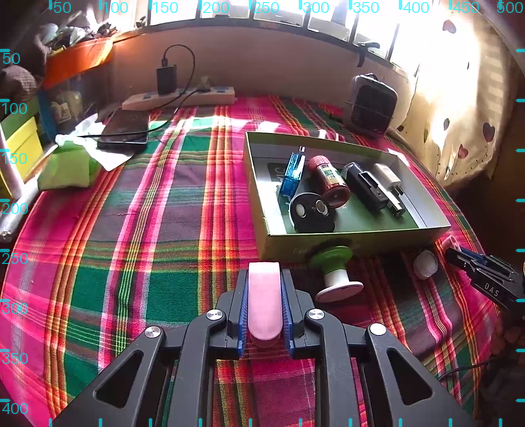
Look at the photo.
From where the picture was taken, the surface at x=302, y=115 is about 15.4 in away.
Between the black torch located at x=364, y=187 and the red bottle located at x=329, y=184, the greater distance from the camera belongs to the black torch.
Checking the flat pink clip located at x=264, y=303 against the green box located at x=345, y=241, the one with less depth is the flat pink clip.
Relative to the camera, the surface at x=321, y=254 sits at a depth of 5.2 in.
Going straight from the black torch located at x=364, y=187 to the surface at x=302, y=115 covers 10.5 in.
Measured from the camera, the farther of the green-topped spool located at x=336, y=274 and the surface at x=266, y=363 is the green-topped spool located at x=336, y=274.
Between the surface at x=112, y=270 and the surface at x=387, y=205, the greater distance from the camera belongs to the surface at x=387, y=205.
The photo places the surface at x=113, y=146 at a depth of 7.7 in.
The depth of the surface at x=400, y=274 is 6.3 in.
